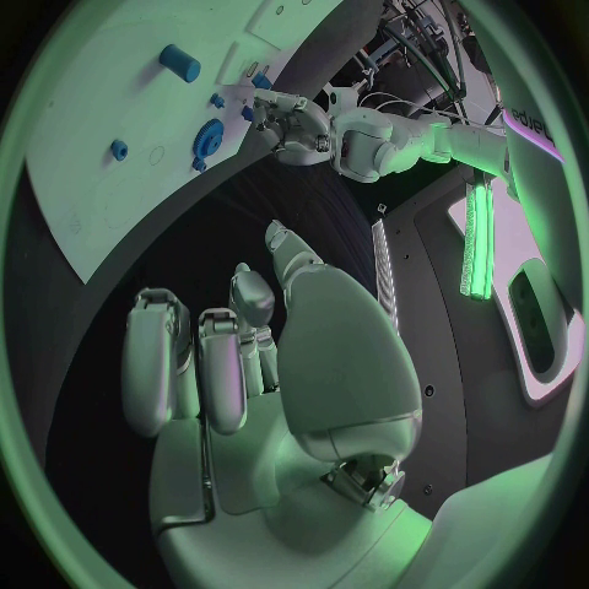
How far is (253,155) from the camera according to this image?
488 millimetres

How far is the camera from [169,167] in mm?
178

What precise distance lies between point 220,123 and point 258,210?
0.693 metres

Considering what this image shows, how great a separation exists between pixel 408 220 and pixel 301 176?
190.3 cm

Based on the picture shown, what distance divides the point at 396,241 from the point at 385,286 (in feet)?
2.343

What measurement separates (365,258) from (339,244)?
661 millimetres

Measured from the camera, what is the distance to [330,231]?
1.450 metres

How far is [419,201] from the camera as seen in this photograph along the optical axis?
2120mm

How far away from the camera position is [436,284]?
1.343 m

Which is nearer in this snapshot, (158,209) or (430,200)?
(158,209)

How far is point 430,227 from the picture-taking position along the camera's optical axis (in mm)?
1730

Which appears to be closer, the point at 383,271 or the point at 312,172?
the point at 312,172

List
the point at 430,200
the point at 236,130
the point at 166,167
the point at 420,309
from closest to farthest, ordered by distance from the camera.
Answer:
1. the point at 166,167
2. the point at 236,130
3. the point at 420,309
4. the point at 430,200

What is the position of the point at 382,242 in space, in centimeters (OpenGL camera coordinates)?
(143.4, 65.7, -231.3)

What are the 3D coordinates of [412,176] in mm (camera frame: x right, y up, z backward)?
(2136, 1662, -2140)

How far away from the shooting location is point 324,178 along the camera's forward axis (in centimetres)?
183.0

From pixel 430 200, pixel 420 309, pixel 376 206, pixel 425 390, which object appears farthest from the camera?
pixel 376 206

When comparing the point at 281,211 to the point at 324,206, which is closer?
the point at 281,211

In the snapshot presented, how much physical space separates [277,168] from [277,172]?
44 mm

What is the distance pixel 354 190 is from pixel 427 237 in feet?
4.551

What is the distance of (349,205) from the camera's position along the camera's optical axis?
7.242ft

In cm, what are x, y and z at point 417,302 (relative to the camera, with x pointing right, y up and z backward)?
(131.7, -6.4, -141.8)

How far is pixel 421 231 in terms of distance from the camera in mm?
1820
